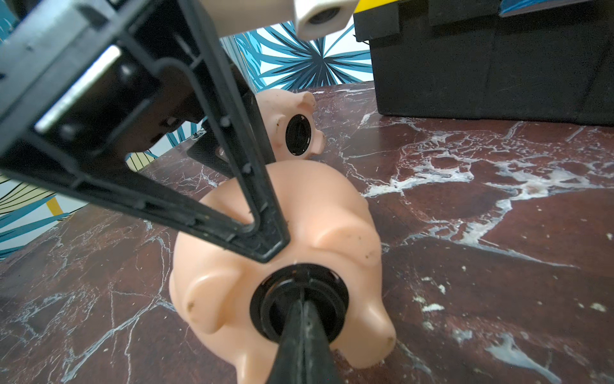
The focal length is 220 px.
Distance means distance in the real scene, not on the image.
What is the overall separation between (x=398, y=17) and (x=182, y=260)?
28.8cm

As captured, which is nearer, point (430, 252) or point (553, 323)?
point (553, 323)

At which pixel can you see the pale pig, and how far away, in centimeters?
[282,106], 23.2 centimeters

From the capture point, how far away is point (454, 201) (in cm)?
18.6

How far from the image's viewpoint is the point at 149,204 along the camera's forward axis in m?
0.07

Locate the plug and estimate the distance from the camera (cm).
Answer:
(265,299), 8.8 cm

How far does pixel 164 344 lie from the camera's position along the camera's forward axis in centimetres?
17.3

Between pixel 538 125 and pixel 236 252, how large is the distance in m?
0.31

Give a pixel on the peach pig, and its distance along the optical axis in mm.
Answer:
[319, 206], 98 mm

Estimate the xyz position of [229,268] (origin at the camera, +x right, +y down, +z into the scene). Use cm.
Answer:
(-2.8, 2.9, 8.5)

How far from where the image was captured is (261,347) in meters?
0.10

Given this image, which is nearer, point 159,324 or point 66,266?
point 159,324

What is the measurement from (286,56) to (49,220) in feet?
2.17

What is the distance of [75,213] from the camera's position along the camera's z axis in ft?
1.42

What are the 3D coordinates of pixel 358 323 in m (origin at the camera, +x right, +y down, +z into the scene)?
(0.027, 0.059, 0.101)

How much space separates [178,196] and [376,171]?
0.704 feet

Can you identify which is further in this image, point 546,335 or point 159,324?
point 159,324

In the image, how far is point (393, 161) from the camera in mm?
249

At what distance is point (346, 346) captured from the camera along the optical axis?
10.6 cm

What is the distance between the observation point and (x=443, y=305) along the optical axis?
5.29 inches
